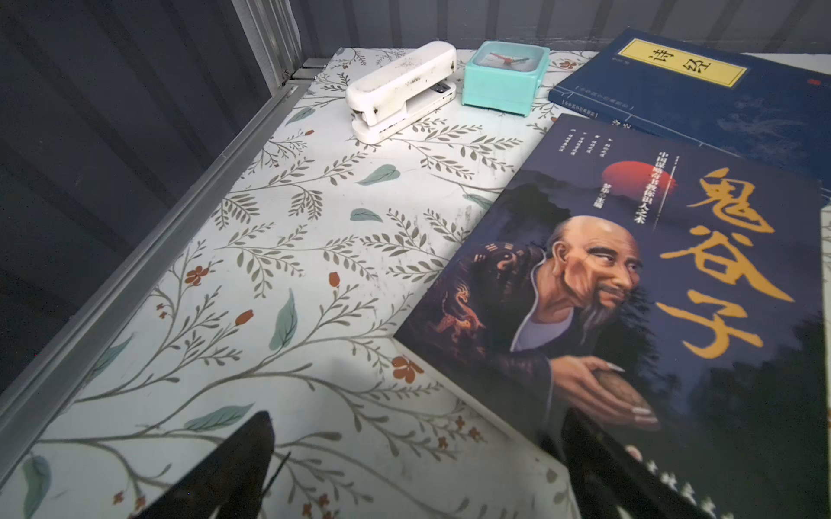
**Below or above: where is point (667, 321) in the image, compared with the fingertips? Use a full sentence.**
In the image, point (667, 321) is above the fingertips.

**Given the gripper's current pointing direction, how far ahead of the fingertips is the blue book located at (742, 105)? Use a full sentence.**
Ignoring sideways offset, the blue book located at (742, 105) is ahead of the fingertips along the gripper's axis by 181 millimeters.

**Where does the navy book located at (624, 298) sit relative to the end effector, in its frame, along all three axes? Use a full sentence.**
Your fingertips get to the navy book located at (624, 298) if you move the hand 97 millimeters to the right, 12 millimeters up and 50 millimeters forward.

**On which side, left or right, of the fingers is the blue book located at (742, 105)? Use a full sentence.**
For alignment with the blue book located at (742, 105), the direction of travel is right.

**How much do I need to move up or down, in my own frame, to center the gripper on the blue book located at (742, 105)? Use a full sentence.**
The gripper's vertical error to the blue book located at (742, 105), expressed in its own frame, is 86 millimeters up.

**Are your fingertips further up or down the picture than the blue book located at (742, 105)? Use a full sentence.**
In the picture, the fingertips appear further down.

